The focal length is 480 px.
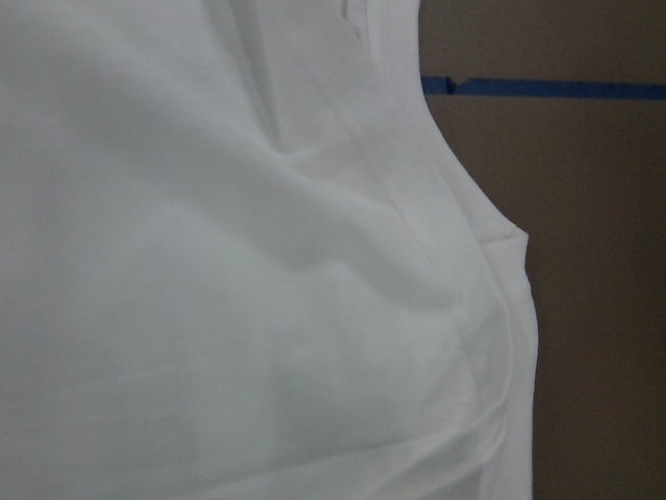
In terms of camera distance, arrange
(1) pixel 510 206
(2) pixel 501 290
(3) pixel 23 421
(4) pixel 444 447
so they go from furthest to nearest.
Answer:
(1) pixel 510 206 > (2) pixel 501 290 > (4) pixel 444 447 > (3) pixel 23 421

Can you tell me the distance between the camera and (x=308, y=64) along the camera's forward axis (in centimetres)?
21.4

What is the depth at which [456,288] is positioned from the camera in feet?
0.645

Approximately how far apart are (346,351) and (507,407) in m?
0.069

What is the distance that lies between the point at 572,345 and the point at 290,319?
4.93 inches

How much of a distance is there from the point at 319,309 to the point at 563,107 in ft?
0.553

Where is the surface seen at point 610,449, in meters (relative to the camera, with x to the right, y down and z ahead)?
(0.115, 0.084, 0.200)

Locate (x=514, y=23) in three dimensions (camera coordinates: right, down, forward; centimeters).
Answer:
(9.6, -12.0, 25.6)

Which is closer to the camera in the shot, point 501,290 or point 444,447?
point 444,447

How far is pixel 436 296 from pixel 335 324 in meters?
0.043

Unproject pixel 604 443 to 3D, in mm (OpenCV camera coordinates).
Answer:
(112, 81, 200)

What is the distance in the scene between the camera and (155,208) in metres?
0.181

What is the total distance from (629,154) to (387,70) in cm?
13.4

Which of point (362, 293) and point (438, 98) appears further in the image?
point (438, 98)

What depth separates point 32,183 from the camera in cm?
17.6

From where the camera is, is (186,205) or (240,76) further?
(240,76)

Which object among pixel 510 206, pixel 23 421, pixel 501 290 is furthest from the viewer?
pixel 510 206

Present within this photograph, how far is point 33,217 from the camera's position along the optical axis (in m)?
0.172

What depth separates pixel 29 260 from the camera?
0.168 metres

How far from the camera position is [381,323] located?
185 mm

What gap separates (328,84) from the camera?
211 millimetres

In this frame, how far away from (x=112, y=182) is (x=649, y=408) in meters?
0.242

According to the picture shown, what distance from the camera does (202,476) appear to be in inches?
6.25
